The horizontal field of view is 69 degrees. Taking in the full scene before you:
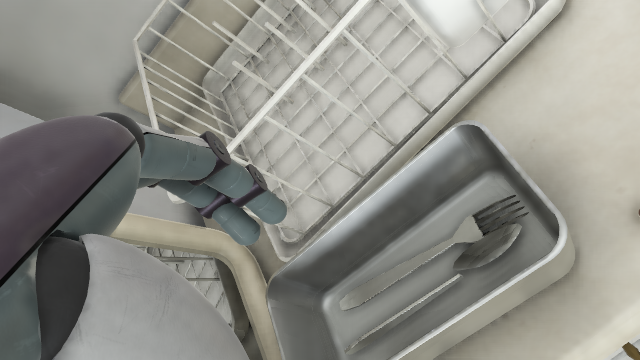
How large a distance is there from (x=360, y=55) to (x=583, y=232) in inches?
12.07

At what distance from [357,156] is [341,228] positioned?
4.66 inches

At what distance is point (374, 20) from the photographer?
540mm

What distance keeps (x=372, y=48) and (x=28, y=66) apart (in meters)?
0.467

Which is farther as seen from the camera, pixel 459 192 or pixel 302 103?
pixel 302 103

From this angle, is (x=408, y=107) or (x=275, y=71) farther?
(x=275, y=71)

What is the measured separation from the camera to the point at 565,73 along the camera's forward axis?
1.235 ft

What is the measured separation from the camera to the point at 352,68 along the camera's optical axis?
0.536m

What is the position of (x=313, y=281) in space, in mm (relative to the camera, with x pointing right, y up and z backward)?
(-6, -93, -427)

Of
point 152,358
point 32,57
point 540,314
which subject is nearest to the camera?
point 152,358

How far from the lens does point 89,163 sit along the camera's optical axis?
9.5 centimetres

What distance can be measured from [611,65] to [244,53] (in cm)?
46.6

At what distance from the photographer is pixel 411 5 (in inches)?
14.94

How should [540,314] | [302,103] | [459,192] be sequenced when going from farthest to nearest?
[302,103], [459,192], [540,314]

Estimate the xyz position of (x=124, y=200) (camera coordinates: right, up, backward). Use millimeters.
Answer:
(-43, -5, -104)

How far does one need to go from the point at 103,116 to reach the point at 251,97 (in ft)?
1.758

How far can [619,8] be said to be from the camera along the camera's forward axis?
367mm

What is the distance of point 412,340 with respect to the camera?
377 mm

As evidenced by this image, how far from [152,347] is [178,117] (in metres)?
0.718

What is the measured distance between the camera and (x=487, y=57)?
417 mm

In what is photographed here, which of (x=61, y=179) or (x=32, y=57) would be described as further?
(x=32, y=57)

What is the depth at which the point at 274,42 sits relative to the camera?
650 mm

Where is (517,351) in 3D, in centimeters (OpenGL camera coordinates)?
(13.9, -12.0, -32.9)
